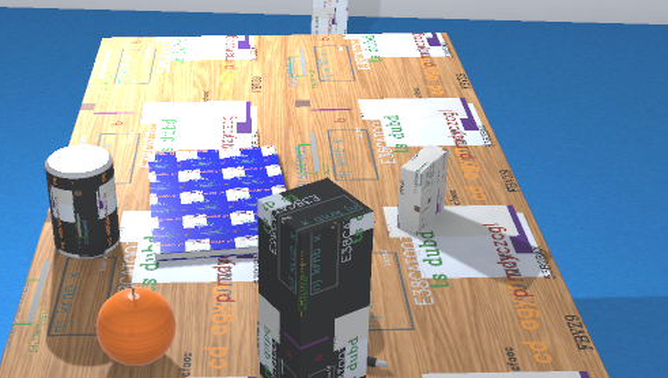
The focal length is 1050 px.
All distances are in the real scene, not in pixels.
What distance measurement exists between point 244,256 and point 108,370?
0.236 metres

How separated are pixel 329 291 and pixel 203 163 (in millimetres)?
484

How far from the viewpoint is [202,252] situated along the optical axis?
3.817 ft

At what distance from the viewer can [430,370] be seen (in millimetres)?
1007

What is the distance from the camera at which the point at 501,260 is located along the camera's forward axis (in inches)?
46.42

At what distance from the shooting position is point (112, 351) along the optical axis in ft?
3.174

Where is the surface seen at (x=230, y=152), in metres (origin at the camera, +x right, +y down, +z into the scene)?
(-0.135, -0.047, 1.366)

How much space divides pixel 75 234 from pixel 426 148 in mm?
414

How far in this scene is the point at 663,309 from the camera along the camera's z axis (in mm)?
2189

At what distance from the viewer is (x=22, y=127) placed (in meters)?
2.853

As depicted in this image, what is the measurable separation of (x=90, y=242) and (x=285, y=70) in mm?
584

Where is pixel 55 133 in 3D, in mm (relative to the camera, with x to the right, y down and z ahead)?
(-759, -150, 2821)

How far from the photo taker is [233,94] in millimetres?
1553

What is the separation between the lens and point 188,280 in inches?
44.32

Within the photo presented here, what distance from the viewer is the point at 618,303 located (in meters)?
2.201

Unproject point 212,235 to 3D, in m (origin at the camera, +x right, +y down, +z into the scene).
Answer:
(-0.137, 0.053, 1.187)
